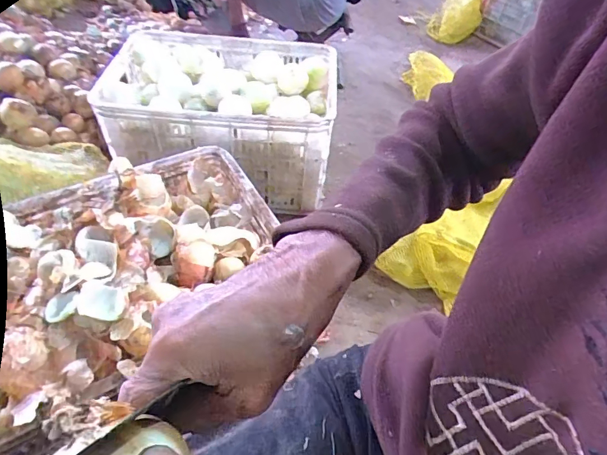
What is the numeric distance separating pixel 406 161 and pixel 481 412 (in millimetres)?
156

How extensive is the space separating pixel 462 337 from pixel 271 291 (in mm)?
94

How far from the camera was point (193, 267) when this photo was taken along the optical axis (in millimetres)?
619

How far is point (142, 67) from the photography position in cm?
104.3

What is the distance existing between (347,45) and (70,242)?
136.3cm

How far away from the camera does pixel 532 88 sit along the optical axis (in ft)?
0.751

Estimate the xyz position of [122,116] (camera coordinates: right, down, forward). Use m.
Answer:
(-0.376, -0.231, 0.878)

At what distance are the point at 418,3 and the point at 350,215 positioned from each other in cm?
220.0

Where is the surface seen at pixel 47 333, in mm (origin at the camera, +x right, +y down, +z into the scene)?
(-319, 132, 527)

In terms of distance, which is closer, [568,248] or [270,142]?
[568,248]

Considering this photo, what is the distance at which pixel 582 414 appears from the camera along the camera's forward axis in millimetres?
161

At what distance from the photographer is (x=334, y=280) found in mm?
220

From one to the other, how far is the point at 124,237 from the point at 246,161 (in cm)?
40.8

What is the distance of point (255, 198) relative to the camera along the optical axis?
2.319 ft

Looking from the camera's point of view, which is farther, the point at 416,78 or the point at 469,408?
the point at 416,78

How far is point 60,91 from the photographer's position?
1163mm

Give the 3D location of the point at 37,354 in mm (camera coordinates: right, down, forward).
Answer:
(-317, 152, 504)

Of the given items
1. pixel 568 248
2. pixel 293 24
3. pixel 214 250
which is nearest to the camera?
pixel 568 248

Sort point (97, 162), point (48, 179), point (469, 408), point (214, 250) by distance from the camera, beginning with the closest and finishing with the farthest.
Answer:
point (469, 408) < point (214, 250) < point (48, 179) < point (97, 162)

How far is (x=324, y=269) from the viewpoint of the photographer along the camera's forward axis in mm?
220

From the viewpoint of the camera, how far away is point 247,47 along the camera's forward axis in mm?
1120

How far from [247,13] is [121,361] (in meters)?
1.581
